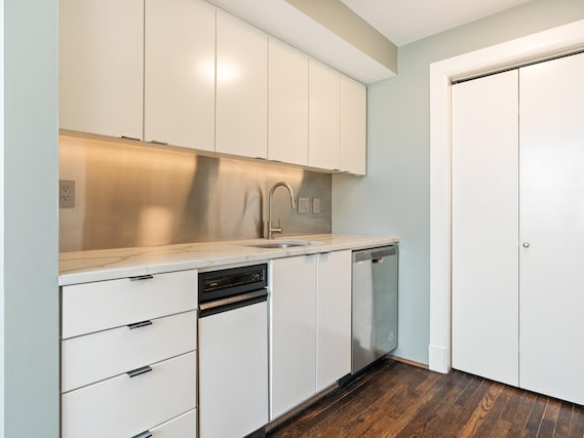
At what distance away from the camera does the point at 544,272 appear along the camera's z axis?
2.15 meters

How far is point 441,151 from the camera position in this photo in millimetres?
2461

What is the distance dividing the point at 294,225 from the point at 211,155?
1.00 m

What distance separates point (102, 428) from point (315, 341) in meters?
1.12

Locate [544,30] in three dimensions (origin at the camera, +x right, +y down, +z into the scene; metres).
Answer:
(1.54, -1.15, 2.08)

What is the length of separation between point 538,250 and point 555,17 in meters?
1.42

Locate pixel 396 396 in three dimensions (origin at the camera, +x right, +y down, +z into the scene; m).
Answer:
(0.66, 1.11, 2.15)

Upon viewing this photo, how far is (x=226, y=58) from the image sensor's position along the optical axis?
1.83 metres

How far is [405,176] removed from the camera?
8.79ft

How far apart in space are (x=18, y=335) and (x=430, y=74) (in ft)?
8.98

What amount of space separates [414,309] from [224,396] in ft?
5.49

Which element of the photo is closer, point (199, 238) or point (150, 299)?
point (150, 299)

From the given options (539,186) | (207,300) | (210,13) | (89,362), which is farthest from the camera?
(539,186)

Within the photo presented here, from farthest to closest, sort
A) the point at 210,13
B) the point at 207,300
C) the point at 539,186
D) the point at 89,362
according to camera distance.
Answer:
the point at 539,186, the point at 210,13, the point at 207,300, the point at 89,362

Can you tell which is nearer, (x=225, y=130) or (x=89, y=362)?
(x=89, y=362)

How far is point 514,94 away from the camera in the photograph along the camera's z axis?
7.34ft

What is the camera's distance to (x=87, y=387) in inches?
44.5

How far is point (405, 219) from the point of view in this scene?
2681 millimetres

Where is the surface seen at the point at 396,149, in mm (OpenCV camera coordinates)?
(832, -554, 2735)

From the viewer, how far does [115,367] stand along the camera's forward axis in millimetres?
1192

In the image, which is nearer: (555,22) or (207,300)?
(207,300)

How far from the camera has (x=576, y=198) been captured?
79.7 inches

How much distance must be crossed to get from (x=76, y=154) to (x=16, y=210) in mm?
745
